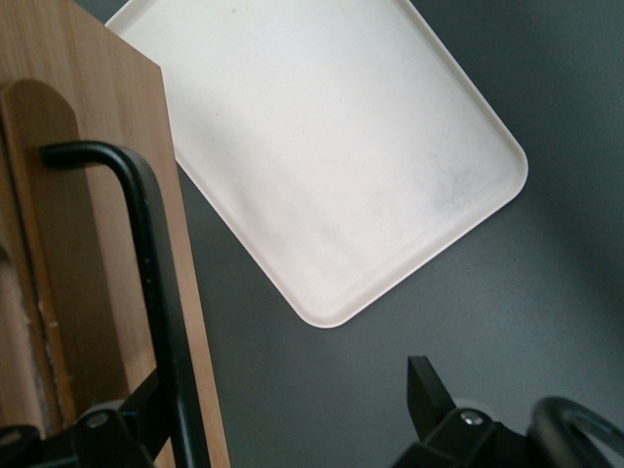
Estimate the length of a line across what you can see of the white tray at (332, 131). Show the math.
Physical size ~ 27.0 cm
Edges: (201, 190), (423, 21)
Size in the image = sqrt((423 - 201)**2 + (190 - 21)**2) = 279 px
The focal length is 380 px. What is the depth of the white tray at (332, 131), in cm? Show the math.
Distance from the camera = focal length * physical size / size in the image = 380 * 27.0 / 279 = 36.8 cm
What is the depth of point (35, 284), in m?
0.113
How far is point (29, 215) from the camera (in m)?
0.112
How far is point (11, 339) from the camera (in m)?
0.107
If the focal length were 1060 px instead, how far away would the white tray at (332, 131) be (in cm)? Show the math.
Distance from the camera = focal length * physical size / size in the image = 1060 * 27.0 / 279 = 102.6 cm
